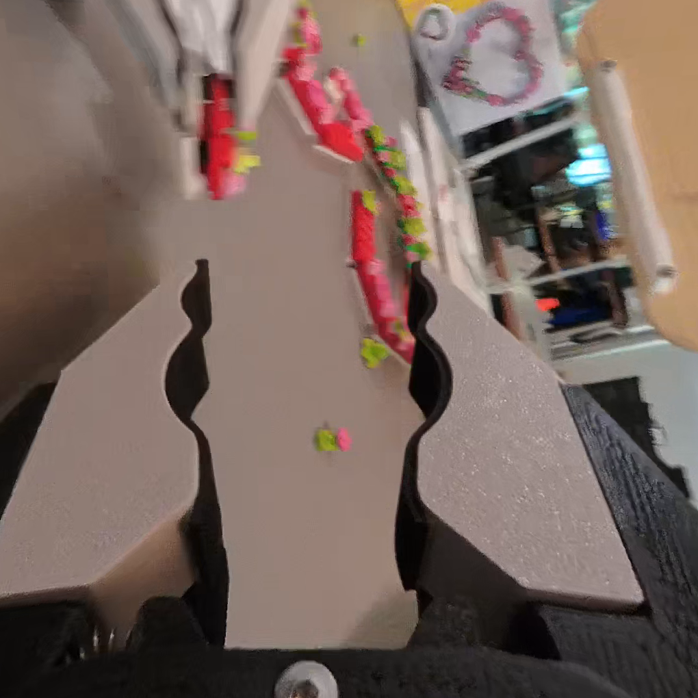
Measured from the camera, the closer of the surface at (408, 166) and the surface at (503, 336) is the surface at (503, 336).
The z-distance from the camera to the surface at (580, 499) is 77 mm.
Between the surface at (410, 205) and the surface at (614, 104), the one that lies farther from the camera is the surface at (614, 104).
